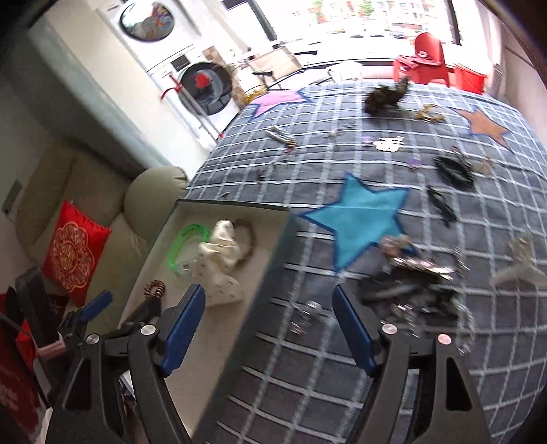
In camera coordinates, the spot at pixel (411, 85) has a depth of 29.8 cm.
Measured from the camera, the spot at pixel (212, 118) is 155.8 cm away.
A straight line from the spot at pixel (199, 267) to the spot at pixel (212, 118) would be 175.2 cm long.
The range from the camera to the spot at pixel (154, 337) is 6.8 cm.
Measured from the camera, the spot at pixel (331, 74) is 115.2 cm away.
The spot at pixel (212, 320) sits 21.8 cm from the camera.
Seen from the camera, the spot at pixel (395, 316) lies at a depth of 14.9 cm.
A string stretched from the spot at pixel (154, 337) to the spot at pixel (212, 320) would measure 16.2 cm.
